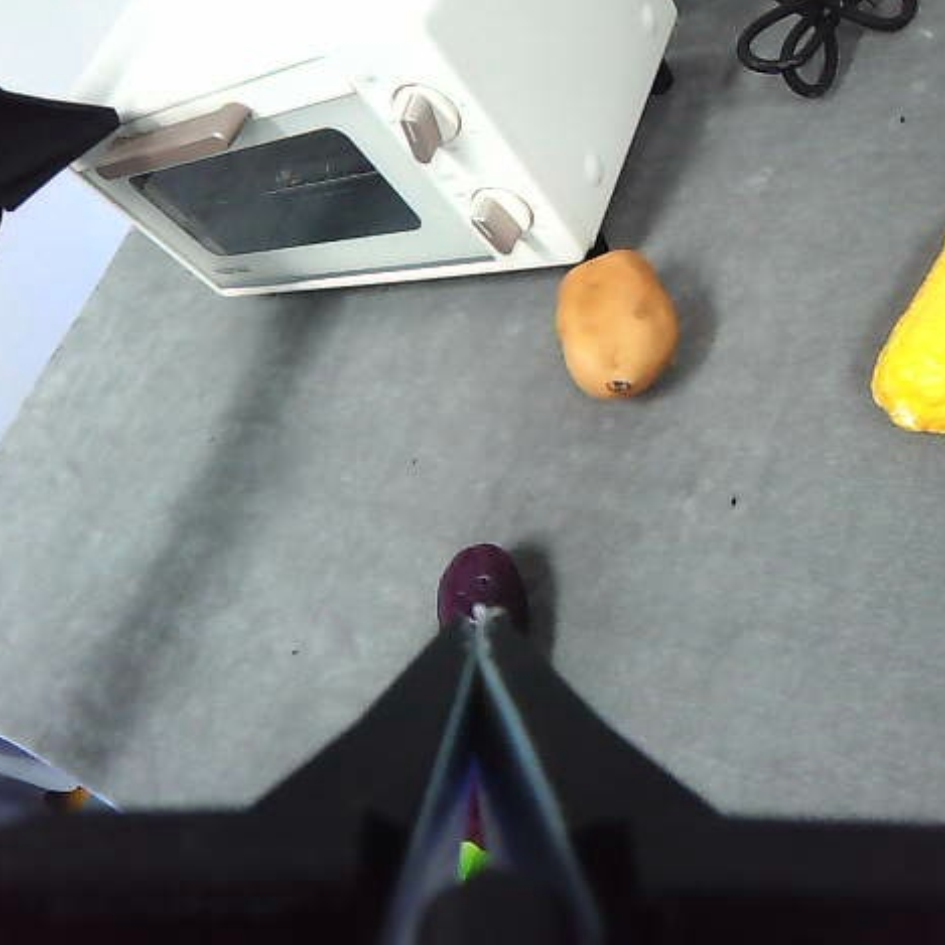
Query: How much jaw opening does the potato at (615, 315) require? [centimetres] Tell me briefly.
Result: The physical width of the potato at (615, 315) comes out to 6.3 cm.
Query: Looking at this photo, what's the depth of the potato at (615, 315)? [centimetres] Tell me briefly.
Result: Measured from the camera, the potato at (615, 315) is 46.5 cm away.
